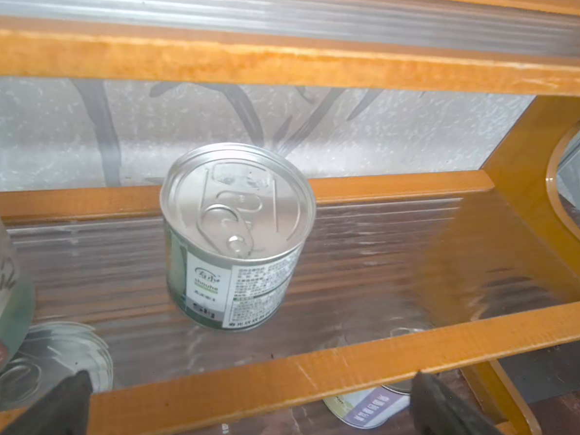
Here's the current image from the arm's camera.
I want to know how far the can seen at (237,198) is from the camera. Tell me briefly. The can seen at (237,198) sits about 6.3 inches away.
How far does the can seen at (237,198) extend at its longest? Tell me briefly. It's 3.7 inches long.
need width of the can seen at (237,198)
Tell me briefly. I'd estimate 2.6 inches.
